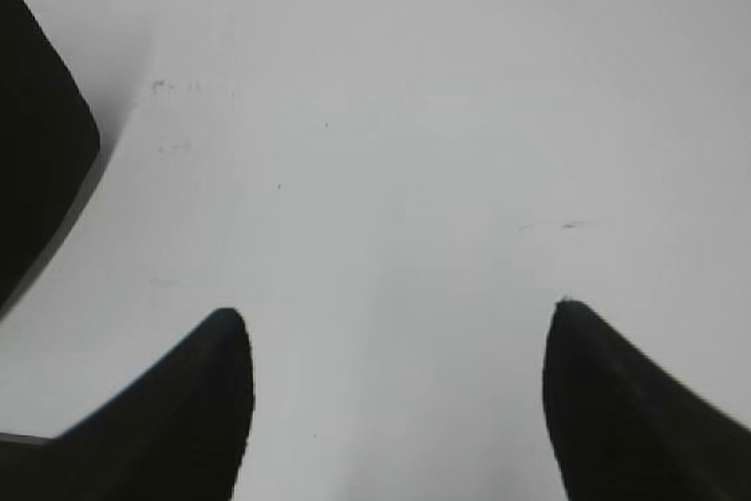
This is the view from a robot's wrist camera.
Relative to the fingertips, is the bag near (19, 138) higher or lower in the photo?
Higher.

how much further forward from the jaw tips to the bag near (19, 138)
Around 22.4 cm.

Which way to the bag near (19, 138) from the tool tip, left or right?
Left.

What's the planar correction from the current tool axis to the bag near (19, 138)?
Left 18.7 cm and down 2.6 cm.

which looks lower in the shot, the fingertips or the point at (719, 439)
The point at (719, 439).

